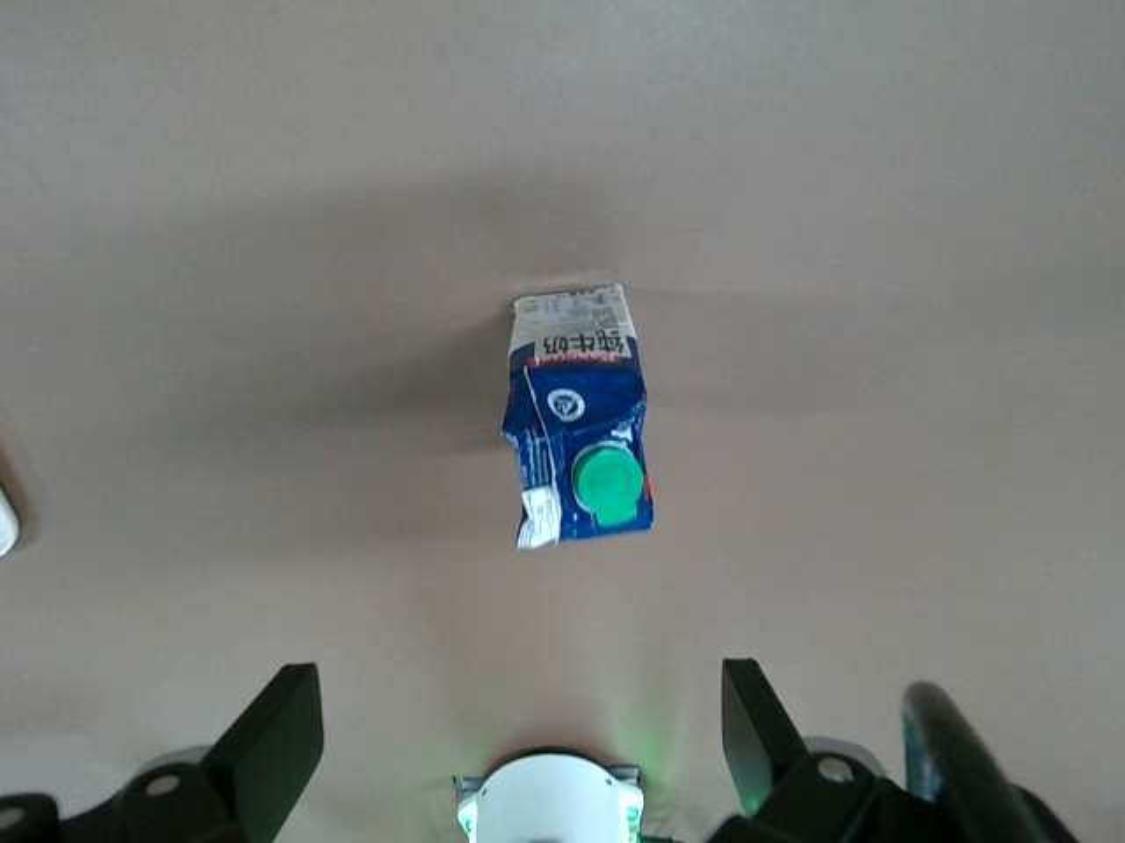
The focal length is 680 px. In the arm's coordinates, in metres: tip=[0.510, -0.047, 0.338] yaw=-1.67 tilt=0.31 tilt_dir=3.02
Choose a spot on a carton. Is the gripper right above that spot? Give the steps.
Carton: at (582, 439)
Going straight down, the gripper lands at: (541, 409)
Error right in the image ≈ 0.018 m
Error up in the image ≈ -0.012 m
Image right, in the arm's axes = (cos(yaw), sin(yaw)) = (cos(-1.67), sin(-1.67)) = (-0.099, -0.995)
Image up, in the arm's axes = (-sin(yaw), cos(yaw)) = (0.995, -0.099)
Move = error right · image right + error up · image up = 0.018 · (-0.099, -0.995) + (-0.012) · (0.995, -0.099) = (-0.014, -0.017) m
Target = tip + move = (0.510, -0.047) + (-0.014, -0.017) = (0.496, -0.064) m
Distance to move = √((-0.014)² + (-0.017)²) = 0.022 m
Lined up (within 0.02 m)? 0.022 ≥ 0.02, so no
